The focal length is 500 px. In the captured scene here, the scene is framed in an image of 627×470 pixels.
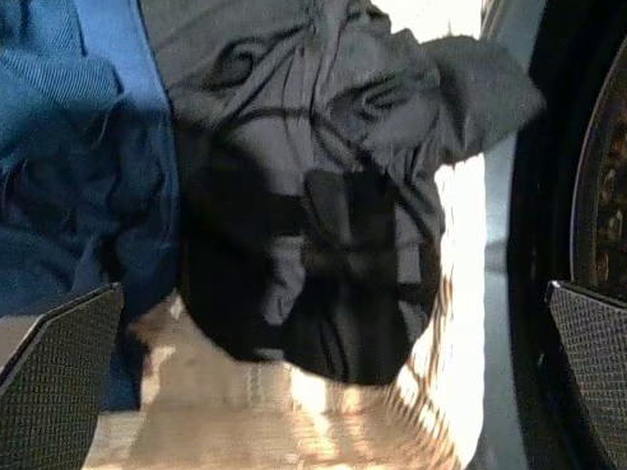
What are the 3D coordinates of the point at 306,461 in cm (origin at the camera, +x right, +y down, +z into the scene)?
(-0.4, 11.8, 25.6)

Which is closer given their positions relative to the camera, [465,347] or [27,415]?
[27,415]

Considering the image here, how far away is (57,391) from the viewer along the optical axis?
77 mm

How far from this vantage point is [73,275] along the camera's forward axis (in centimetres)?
24.0

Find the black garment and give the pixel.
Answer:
[306,228]

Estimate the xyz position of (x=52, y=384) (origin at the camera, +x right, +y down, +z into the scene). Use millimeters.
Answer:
(-41, 23, 76)

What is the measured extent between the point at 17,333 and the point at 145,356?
0.679 feet

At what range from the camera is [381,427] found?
28.2 cm

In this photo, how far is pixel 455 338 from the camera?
0.829 ft

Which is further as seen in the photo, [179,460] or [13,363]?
[179,460]

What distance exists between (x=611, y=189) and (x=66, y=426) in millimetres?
469

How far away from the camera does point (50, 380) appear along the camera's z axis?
0.07 m

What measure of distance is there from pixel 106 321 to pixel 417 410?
0.699ft

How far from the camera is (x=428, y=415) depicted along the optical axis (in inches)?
10.35

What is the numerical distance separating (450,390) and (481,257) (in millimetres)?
68

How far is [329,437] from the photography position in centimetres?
27.5

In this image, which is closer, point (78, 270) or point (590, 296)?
point (590, 296)

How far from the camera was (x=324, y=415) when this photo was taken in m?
0.29
